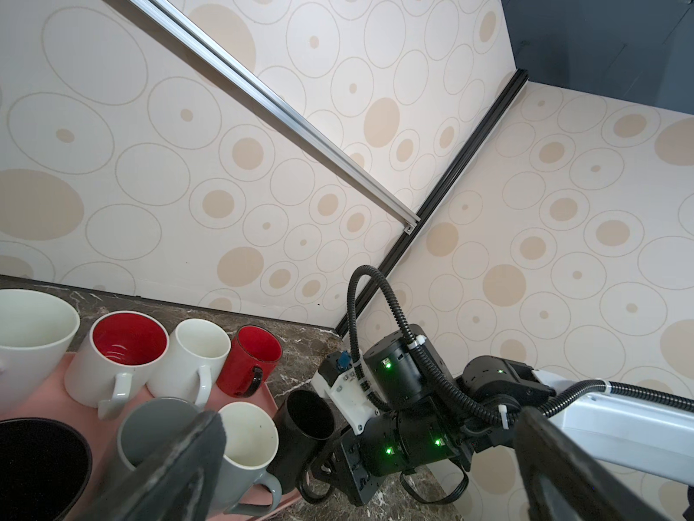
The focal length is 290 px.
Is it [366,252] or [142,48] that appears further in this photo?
[366,252]

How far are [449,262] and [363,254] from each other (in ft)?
0.854

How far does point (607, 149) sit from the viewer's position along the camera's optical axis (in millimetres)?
653

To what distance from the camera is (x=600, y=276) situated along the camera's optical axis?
0.604 meters

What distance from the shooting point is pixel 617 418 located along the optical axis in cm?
23.6

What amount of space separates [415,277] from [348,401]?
0.603 metres

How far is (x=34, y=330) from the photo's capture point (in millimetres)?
344

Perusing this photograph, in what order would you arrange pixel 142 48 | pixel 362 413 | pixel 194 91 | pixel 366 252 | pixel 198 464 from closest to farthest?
1. pixel 198 464
2. pixel 362 413
3. pixel 142 48
4. pixel 194 91
5. pixel 366 252

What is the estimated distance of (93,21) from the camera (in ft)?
1.302

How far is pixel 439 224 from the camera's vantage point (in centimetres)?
89.5

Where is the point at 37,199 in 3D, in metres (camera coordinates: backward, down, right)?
(-0.461, -0.084, -0.451)

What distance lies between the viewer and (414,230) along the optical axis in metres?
0.926

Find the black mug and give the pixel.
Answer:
(304, 419)

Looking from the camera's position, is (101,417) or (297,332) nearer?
(101,417)

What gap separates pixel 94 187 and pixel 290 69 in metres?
0.367

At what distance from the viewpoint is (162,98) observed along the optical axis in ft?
1.547

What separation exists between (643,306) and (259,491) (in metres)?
0.767

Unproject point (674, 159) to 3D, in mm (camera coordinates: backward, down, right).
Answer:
(-569, -200, 700)
